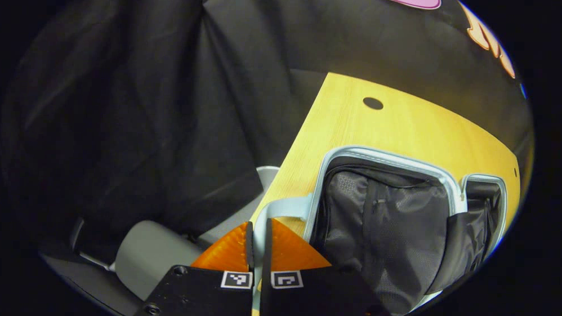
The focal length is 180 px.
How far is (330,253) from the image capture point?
177 millimetres

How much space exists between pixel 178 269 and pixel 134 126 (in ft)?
1.637

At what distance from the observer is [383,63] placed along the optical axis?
373 millimetres

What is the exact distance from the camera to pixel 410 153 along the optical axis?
0.921 feet

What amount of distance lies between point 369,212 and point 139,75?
580 mm

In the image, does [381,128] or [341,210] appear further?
[381,128]

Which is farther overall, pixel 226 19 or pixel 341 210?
pixel 226 19

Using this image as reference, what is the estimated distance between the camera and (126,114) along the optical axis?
1.103 ft

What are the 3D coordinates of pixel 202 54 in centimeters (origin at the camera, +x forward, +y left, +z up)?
(40.9, 22.4, 34.5)

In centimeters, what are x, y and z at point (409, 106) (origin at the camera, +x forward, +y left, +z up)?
(37.4, -34.8, 14.8)

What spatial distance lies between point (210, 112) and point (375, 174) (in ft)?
1.672

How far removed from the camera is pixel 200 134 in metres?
0.550

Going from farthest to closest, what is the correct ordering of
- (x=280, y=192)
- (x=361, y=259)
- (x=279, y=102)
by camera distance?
(x=279, y=102), (x=280, y=192), (x=361, y=259)

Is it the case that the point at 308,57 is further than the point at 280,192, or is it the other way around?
the point at 308,57

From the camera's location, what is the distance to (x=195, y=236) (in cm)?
75.8

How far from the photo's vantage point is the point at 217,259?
81mm

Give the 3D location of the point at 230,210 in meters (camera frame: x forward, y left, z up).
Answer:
(0.822, 0.243, -0.294)

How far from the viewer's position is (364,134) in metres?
0.316

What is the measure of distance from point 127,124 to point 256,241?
492mm

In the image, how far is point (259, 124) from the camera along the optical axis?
2.240 ft

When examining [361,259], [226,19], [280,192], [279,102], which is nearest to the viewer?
[361,259]

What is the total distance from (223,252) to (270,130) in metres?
0.654

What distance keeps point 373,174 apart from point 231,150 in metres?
0.544
